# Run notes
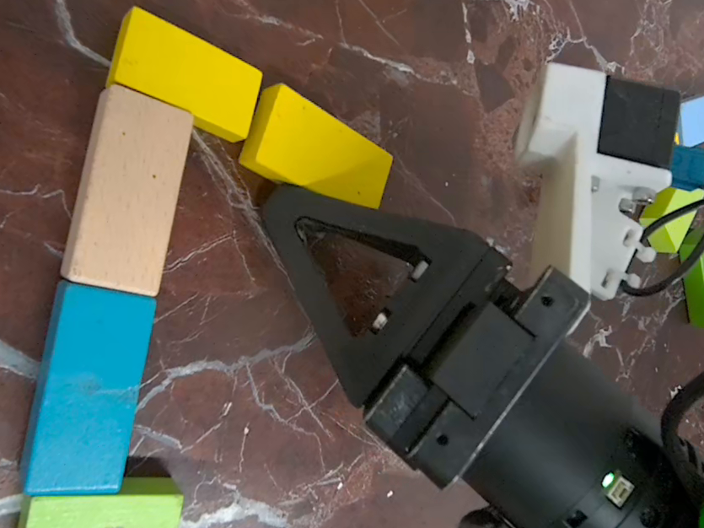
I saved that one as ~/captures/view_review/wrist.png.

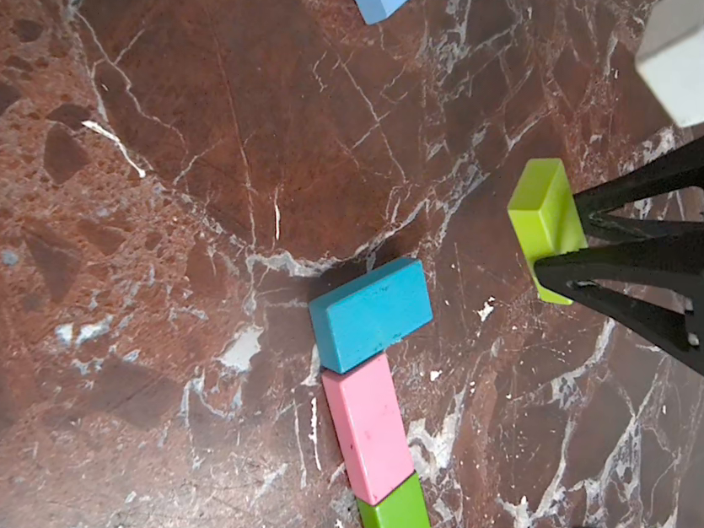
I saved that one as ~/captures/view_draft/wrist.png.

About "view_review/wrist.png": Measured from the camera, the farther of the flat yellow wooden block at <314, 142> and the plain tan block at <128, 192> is the flat yellow wooden block.
